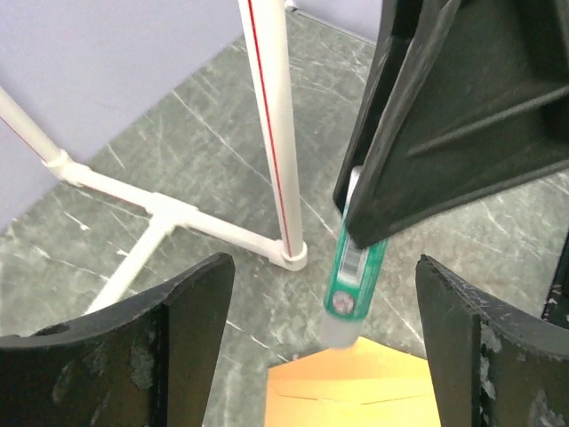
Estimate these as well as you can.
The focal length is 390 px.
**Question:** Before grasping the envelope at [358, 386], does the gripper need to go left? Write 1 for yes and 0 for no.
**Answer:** 0

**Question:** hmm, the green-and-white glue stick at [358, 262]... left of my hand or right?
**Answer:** right

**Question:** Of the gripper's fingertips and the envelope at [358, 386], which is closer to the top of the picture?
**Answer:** the gripper's fingertips

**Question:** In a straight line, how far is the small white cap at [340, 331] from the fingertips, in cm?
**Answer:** 3.2 cm

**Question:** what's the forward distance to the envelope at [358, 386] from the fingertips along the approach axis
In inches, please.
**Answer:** 2.0 in

